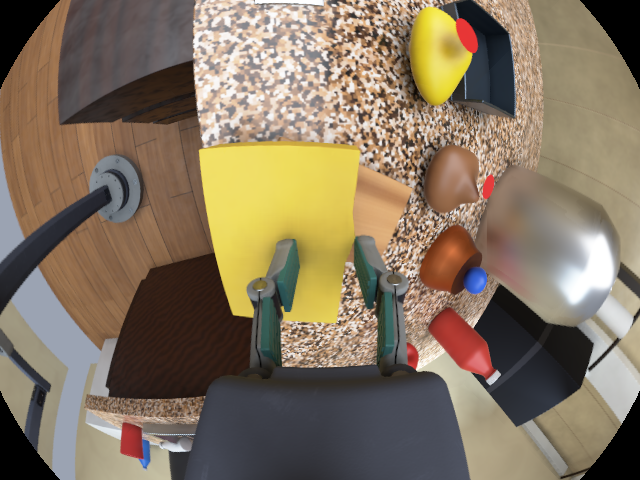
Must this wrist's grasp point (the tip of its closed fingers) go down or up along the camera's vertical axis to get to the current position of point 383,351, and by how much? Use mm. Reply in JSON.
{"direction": "down", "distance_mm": 27}

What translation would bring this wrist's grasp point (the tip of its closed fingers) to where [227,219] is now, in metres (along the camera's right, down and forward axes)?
(-0.067, -0.029, 0.000)

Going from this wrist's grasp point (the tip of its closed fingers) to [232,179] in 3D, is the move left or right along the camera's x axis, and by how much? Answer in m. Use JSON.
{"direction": "left", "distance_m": 0.059}

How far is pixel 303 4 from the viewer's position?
9.8 cm

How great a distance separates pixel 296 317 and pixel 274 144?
0.145 m

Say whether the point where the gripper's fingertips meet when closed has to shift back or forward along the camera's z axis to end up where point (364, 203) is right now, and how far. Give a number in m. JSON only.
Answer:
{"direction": "forward", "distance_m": 0.065}

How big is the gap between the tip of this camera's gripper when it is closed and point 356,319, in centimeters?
21.1

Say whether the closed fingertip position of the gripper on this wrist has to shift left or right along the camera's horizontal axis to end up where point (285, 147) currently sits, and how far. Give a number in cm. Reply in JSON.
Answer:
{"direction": "left", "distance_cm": 2.4}

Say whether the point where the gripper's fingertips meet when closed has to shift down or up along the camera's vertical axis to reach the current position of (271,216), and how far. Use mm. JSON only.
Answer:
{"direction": "up", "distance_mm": 30}

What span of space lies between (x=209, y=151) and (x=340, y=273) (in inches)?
4.82

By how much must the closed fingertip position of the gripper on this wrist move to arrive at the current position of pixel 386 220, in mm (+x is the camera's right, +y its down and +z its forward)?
(67, -36, 85)

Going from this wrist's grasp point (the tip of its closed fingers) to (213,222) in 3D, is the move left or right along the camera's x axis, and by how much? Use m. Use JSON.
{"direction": "left", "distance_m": 0.079}

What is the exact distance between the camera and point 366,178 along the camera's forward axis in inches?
7.42

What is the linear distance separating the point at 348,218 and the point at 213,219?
92mm

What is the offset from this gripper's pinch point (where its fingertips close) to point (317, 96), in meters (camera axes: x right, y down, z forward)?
(-0.007, -0.135, 0.014)

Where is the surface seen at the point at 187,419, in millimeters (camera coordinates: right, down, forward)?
(-346, 469, 337)

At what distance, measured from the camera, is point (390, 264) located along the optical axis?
275 mm

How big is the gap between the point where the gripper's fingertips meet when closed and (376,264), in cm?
3.6

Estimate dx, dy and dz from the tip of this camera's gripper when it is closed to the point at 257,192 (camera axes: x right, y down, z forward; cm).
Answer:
(-4.3, -4.5, -1.0)

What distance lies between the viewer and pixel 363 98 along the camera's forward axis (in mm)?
161
